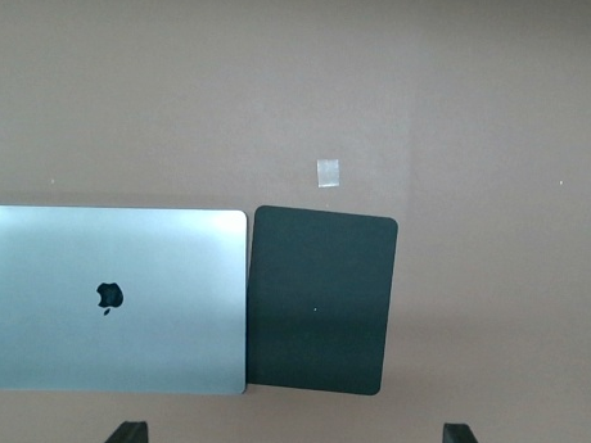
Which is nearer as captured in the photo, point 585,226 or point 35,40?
point 585,226

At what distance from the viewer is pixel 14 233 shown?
584 mm

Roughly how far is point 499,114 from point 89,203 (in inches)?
18.82

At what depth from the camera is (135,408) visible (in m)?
0.586

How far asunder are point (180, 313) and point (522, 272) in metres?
0.394

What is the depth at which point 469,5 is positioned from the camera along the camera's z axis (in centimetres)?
55.6

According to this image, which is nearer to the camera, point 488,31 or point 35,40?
point 488,31

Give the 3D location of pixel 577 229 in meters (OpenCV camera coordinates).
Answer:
(0.323, 0.009, 0.549)

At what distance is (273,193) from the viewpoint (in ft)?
1.879

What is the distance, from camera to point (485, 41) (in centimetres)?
55.5

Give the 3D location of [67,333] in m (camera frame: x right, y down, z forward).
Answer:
(-0.263, 0.130, 0.584)

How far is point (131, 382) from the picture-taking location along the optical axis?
1.905ft

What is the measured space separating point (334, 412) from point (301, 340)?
9.4 cm

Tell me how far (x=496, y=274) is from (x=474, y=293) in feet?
0.110

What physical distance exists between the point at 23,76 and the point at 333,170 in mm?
368

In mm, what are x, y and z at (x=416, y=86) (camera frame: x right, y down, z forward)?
(137, -151, 561)

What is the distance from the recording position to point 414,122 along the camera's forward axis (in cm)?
56.1

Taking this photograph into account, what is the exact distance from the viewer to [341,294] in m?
0.566

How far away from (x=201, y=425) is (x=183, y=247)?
0.212 m

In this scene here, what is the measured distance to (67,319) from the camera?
583 millimetres
